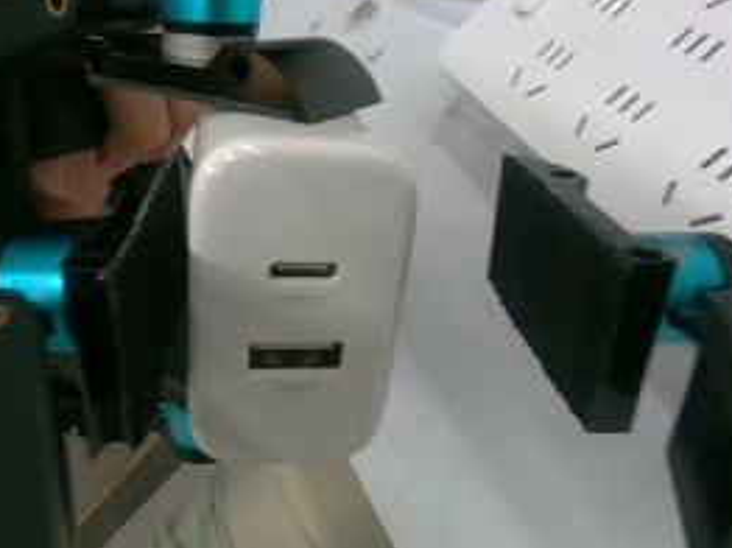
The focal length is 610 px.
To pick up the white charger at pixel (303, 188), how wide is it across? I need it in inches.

1.0 inches

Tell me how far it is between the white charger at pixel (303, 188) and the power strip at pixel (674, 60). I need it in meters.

0.176 meters

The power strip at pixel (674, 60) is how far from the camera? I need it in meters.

0.191 meters

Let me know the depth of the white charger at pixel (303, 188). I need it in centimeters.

7.2 centimeters

